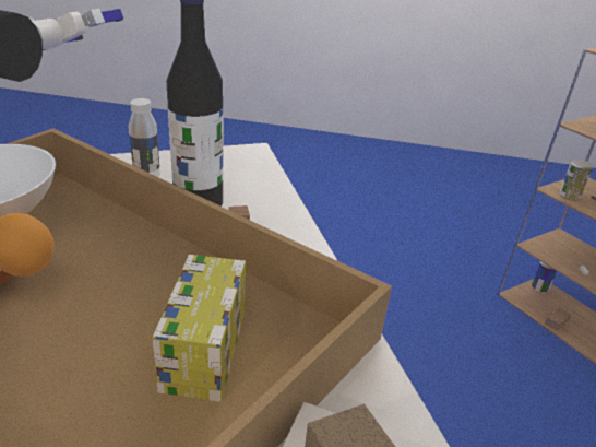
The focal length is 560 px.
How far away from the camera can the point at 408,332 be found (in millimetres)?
2045

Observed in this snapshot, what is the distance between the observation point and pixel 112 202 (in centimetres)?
83.2

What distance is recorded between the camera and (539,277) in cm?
227.3

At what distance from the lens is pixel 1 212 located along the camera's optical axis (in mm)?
616

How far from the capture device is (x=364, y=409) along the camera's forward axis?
0.454 m

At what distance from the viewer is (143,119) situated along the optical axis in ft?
2.802

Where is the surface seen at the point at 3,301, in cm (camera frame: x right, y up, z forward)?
(-34.3, -9.0, 62.7)

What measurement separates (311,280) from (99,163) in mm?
383

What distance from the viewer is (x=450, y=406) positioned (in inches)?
69.75

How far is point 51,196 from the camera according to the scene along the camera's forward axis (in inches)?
32.90

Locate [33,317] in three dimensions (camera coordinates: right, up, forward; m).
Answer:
(-0.298, -0.105, 0.608)

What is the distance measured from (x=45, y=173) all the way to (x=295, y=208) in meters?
0.358

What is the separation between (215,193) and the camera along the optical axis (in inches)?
32.47

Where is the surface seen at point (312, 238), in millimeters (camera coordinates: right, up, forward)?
(20, -22, 792)
